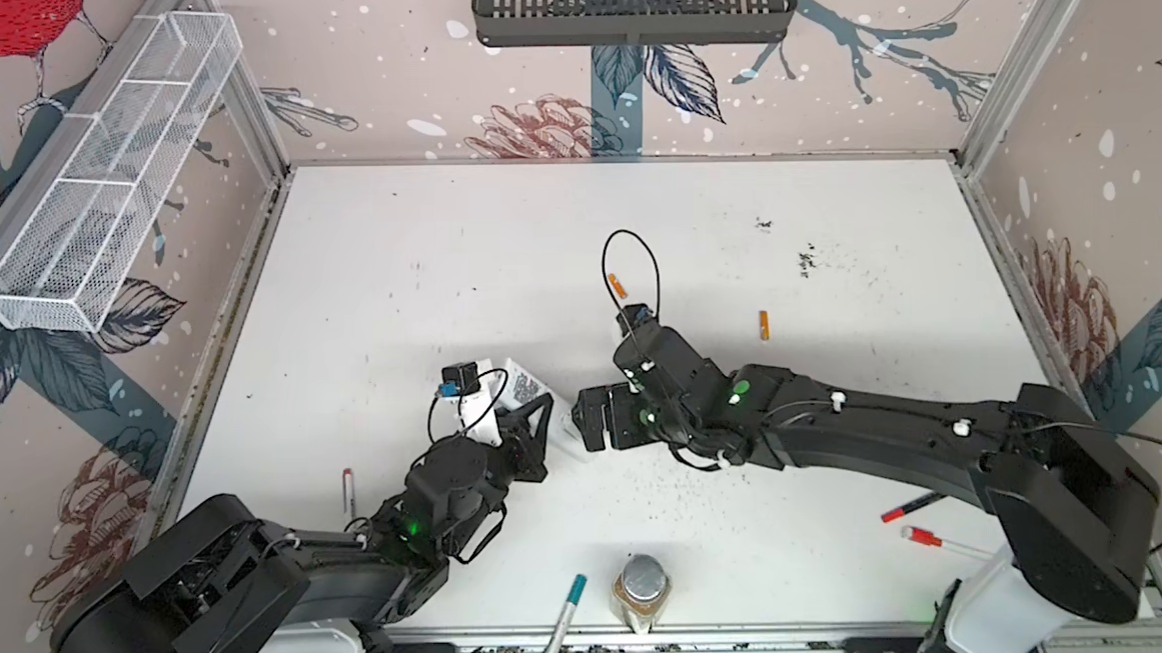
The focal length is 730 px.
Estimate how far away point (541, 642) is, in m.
0.778
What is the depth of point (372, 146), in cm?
127.3
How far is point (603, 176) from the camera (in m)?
1.279
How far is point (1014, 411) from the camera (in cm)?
48.7
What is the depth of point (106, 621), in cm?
44.2
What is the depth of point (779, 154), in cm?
129.0
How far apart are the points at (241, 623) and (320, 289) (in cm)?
69.9
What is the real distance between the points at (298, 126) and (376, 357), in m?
0.473
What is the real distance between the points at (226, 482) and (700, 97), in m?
0.890
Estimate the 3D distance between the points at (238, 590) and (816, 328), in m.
0.798
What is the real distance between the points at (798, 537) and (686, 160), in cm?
64.2
